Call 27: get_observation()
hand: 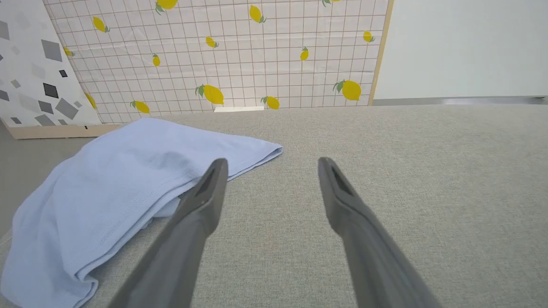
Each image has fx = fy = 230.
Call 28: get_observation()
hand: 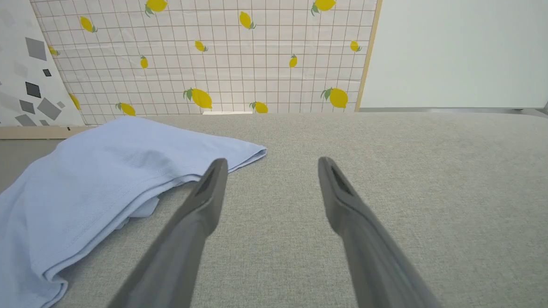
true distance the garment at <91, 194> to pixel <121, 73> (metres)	0.875
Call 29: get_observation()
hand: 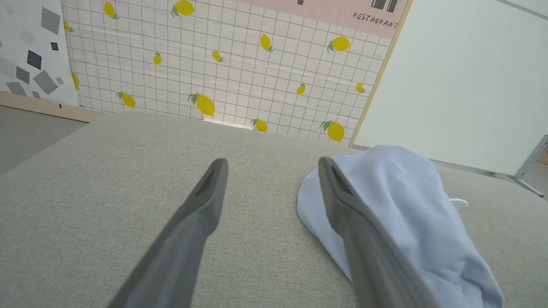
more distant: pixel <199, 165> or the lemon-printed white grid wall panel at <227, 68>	lemon-printed white grid wall panel at <227, 68>
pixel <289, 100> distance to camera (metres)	0.966
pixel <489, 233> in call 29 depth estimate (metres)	0.357
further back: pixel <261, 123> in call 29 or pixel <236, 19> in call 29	pixel <261, 123> in call 29
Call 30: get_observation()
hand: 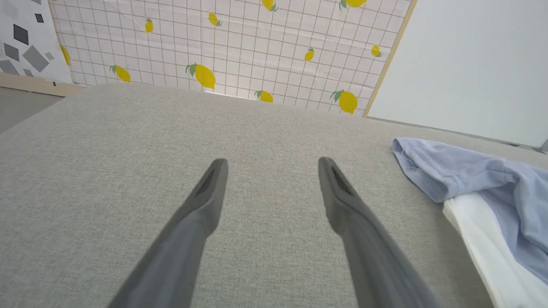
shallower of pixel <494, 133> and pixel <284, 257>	pixel <284, 257>
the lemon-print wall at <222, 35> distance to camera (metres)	0.798
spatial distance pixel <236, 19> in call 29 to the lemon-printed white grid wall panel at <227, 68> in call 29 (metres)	0.178
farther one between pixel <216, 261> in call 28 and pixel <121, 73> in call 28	pixel <121, 73> in call 28
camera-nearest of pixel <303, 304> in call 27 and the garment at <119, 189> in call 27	pixel <303, 304> in call 27
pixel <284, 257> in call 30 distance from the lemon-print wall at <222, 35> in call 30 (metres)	0.819
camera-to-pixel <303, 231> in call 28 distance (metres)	0.245
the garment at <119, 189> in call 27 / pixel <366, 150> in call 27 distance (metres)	0.328
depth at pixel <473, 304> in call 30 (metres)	0.189
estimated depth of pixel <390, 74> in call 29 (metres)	1.082
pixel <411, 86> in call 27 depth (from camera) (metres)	1.140
